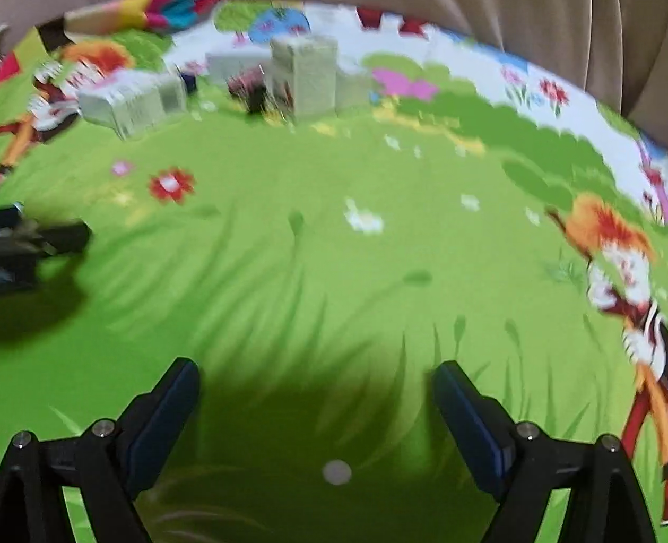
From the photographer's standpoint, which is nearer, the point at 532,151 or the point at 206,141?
the point at 206,141

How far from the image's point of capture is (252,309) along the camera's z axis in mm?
139

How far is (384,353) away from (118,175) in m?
0.219

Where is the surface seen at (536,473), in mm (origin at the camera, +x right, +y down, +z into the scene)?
(48, 47, 54)

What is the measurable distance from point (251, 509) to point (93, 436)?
0.061 metres

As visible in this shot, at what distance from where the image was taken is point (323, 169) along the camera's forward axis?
20.5cm

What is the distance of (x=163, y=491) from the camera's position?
8.8cm

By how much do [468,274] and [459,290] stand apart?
1.3cm

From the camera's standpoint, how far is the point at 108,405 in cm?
10.4

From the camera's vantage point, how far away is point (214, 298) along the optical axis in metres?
0.141

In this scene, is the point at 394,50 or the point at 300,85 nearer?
the point at 300,85

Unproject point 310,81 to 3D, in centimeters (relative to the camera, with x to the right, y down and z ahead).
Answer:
(-1.6, -14.5, 22.0)

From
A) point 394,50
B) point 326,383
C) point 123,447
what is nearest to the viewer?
point 123,447

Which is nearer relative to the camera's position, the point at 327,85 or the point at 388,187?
the point at 388,187

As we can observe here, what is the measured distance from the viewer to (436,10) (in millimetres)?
308

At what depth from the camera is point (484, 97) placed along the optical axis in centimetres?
30.1

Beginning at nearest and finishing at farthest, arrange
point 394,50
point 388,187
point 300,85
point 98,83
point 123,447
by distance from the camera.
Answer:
point 123,447 < point 388,187 < point 300,85 < point 98,83 < point 394,50

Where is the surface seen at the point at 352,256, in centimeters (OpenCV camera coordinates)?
(0.9, -0.8, 16.1)

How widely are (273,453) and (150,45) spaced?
0.515 m

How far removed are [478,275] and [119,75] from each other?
0.398 meters

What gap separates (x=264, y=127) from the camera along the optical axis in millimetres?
238

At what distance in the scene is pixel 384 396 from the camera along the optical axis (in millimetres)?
120

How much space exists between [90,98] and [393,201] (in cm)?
31.9
